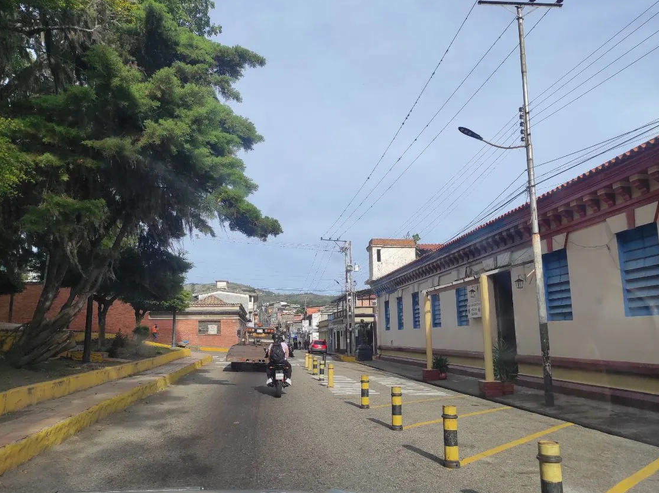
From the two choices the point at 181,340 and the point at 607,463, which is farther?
the point at 181,340

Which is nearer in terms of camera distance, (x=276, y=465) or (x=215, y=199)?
(x=276, y=465)

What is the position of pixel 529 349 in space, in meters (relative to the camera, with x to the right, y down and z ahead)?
(6.07, 3.13, 15.63)

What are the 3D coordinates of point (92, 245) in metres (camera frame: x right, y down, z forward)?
(-7.60, -0.02, 16.60)

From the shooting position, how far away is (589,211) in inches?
503

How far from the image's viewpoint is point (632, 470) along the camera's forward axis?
6.58 m

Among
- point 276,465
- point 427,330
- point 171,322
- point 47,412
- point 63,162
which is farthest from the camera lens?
point 171,322

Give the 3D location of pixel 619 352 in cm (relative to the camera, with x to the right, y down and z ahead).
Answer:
(663, 241, 1177)

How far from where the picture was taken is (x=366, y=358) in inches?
1465

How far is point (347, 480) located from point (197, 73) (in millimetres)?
12075

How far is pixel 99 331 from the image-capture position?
27783 millimetres

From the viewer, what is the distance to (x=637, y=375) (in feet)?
36.6

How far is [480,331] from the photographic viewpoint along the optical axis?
18.9 metres

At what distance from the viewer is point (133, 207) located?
14998mm

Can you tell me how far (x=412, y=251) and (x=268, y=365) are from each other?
3228cm

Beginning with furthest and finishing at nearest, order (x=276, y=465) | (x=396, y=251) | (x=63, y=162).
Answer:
1. (x=396, y=251)
2. (x=63, y=162)
3. (x=276, y=465)

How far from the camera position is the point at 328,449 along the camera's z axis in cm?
755

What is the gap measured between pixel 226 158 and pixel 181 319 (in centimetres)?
4389

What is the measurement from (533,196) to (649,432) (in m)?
5.80

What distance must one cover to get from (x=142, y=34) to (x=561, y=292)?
1372 cm

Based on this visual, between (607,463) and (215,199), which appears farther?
(215,199)

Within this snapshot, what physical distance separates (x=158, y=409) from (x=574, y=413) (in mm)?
9178

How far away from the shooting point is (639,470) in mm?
6586
